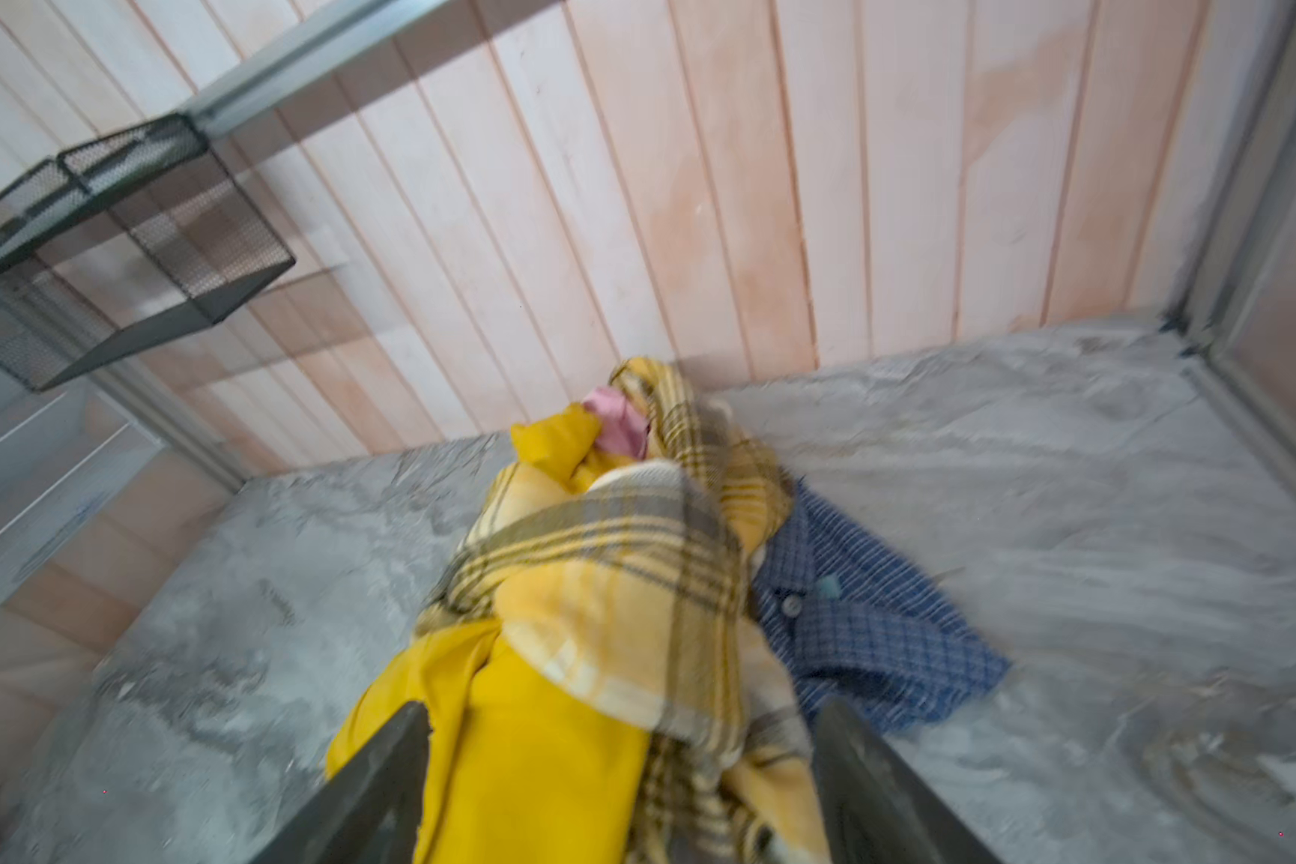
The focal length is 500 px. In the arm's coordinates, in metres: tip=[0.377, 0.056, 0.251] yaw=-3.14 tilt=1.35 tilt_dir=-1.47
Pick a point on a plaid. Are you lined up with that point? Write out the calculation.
Plaid: at (619, 593)
Spot straight below the gripper: below the picture
Error right in the picture: about -0.023 m
Error up in the picture: about 0.070 m
Picture right, in the arm's axes = (cos(yaw), sin(yaw)) = (cos(-3.14), sin(-3.14)) = (-1.000, -0.002)
Picture up, in the arm's axes = (-sin(yaw), cos(yaw)) = (0.002, -1.000)
Move = error right * picture right + error up * picture up = -0.023 * (-1.000, -0.002) + 0.070 * (0.002, -1.000) = (0.023, -0.070) m
New position = tip + move = (0.377, 0.056) + (0.023, -0.070) = (0.400, -0.014) m
Length of the move = sqrt(0.023^2 + (-0.070)^2) = 0.074 m
Lined up (within 0.02 m)? 0.074 >= 0.02, so no
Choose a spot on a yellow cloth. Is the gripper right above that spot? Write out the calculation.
Yellow cloth: at (528, 748)
Spot straight below the gripper: below the picture
Error right in the picture: about -0.066 m
Error up in the picture: about 0.032 m
Picture right, in the arm's axes = (cos(yaw), sin(yaw)) = (cos(-3.14), sin(-3.14)) = (-1.000, -0.002)
Picture up, in the arm's axes = (-sin(yaw), cos(yaw)) = (0.002, -1.000)
Move = error right * picture right + error up * picture up = -0.066 * (-1.000, -0.002) + 0.032 * (0.002, -1.000) = (0.066, -0.032) m
New position = tip + move = (0.377, 0.056) + (0.066, -0.032) = (0.443, 0.024) m
Length of the move = sqrt(0.066^2 + (-0.032)^2) = 0.073 m
Lined up (within 0.02 m)? 0.073 >= 0.02, so no
